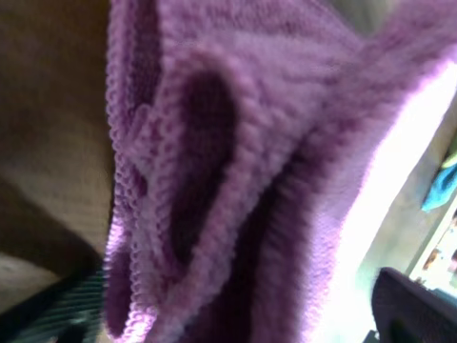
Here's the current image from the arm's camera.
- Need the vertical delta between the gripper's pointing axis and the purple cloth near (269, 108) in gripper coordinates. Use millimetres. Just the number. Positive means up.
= 54
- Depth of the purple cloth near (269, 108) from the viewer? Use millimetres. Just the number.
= 72
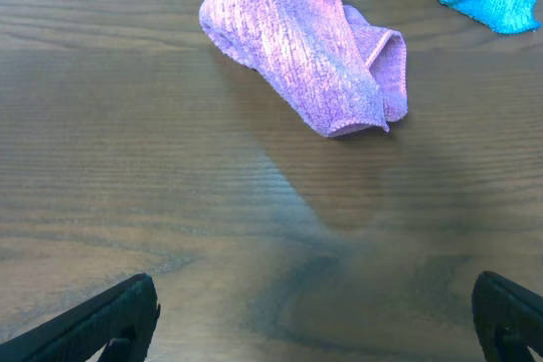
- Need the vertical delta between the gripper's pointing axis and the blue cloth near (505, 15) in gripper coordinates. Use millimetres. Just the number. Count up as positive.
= 85
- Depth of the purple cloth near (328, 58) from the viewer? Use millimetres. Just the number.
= 189
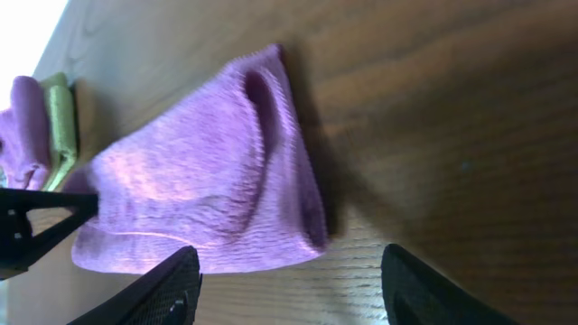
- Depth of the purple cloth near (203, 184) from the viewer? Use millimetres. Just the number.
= 159
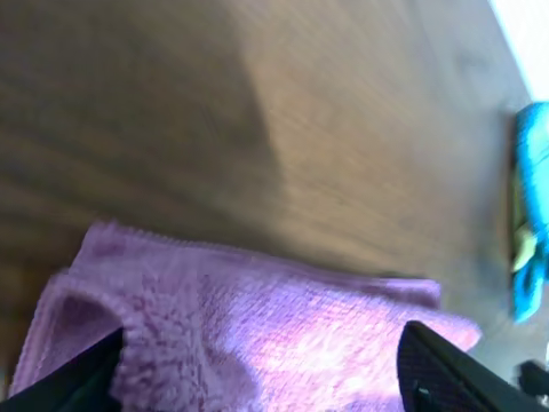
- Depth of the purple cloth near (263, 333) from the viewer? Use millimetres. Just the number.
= 138
